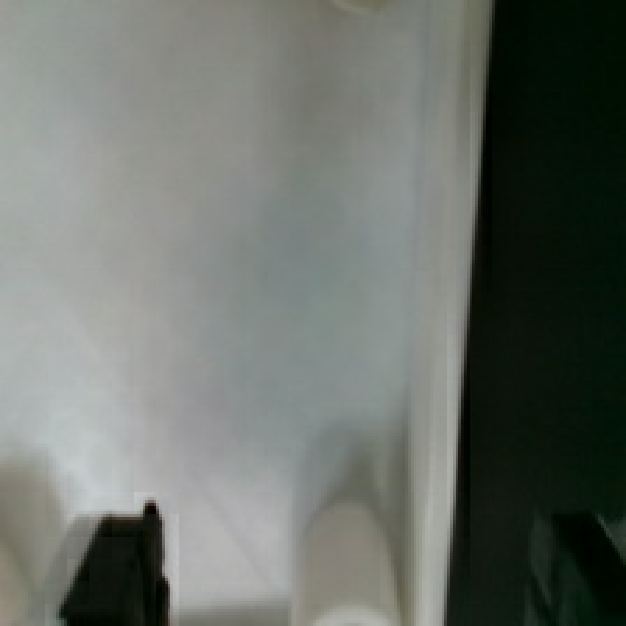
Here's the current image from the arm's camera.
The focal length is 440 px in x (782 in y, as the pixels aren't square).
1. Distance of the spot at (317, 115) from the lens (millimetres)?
127 millimetres
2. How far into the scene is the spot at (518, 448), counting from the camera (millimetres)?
151 millimetres
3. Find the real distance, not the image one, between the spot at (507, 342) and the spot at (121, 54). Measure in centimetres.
12.6 centimetres
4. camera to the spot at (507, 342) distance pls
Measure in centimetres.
14.4 centimetres
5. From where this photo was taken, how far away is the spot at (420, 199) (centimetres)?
13.3 centimetres
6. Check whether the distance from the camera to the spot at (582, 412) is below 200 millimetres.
Yep
